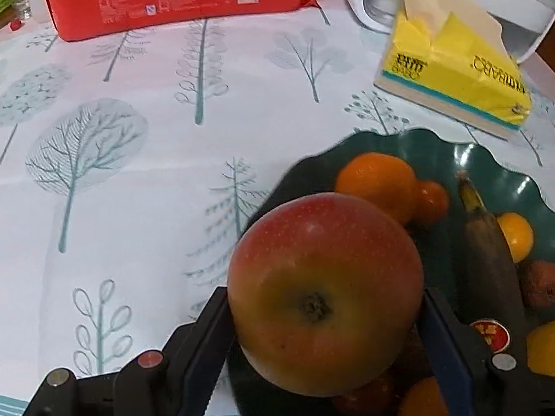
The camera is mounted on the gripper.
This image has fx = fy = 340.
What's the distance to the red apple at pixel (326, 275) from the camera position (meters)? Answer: About 0.091 m
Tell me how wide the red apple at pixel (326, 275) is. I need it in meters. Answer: About 0.060 m
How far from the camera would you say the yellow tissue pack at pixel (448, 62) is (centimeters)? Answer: About 23.7 cm
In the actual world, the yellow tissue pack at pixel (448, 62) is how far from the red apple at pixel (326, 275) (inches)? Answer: About 8.7 in
